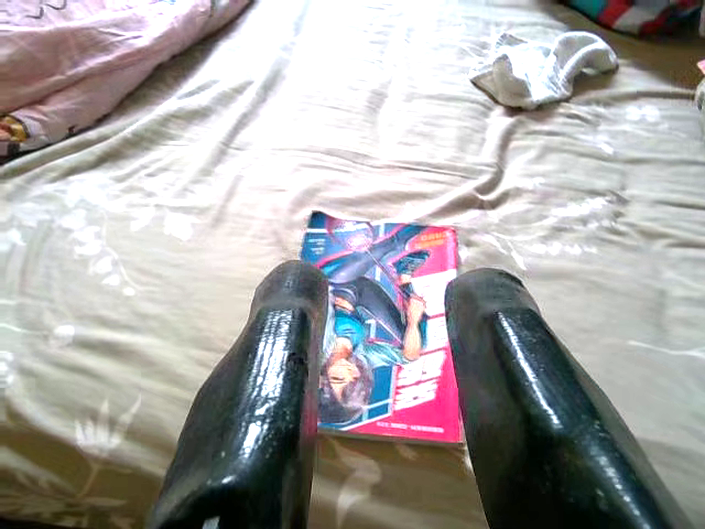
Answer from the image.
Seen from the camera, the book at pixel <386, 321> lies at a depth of 38.1 cm.
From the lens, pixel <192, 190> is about 49.2 cm away.
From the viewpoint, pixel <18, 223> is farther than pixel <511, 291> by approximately 37.5 cm.
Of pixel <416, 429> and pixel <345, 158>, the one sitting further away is pixel <345, 158>.
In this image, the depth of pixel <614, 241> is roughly 45.7 cm.
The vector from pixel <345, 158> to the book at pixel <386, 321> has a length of 23.3 cm.
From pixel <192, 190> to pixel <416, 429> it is 34.7 cm.
